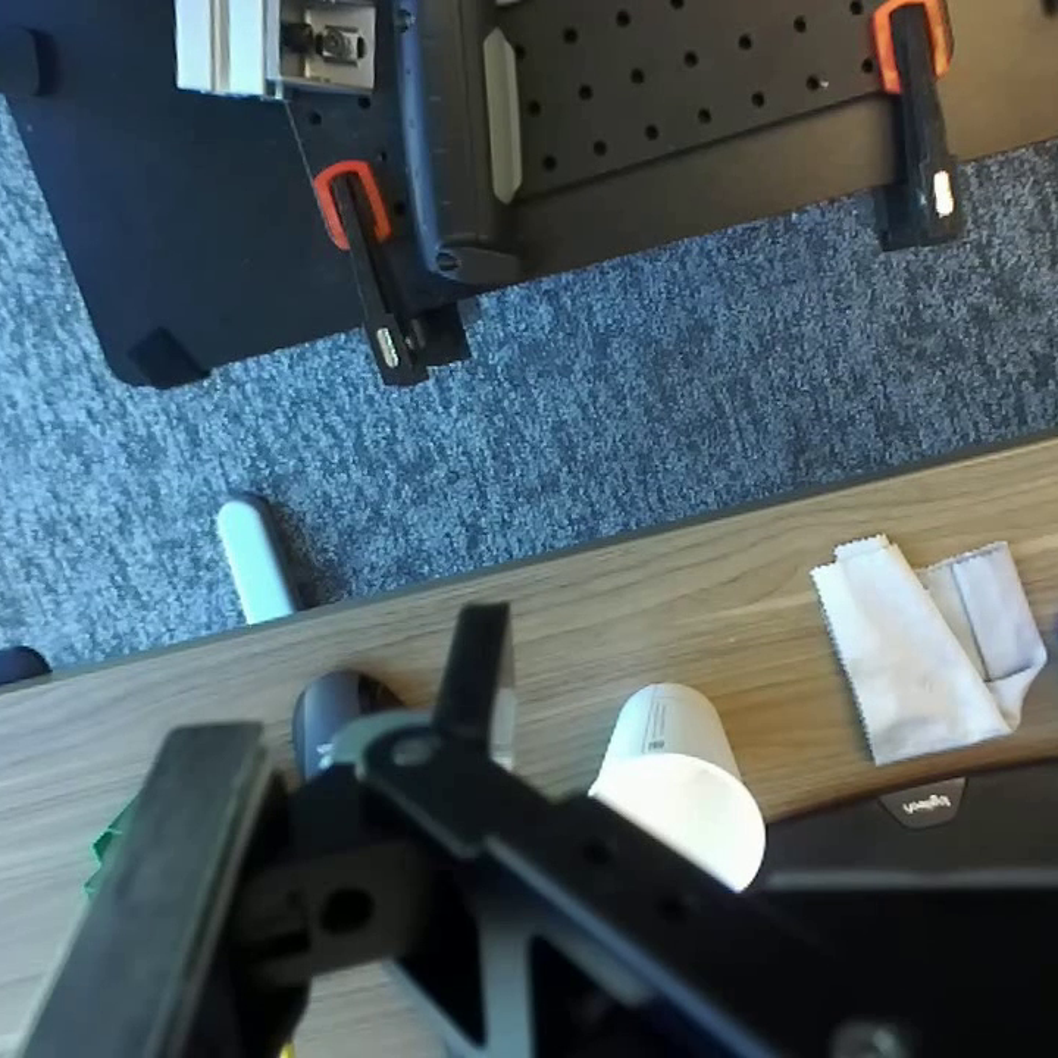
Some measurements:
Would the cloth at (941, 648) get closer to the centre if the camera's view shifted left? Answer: no
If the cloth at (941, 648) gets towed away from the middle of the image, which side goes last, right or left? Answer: left
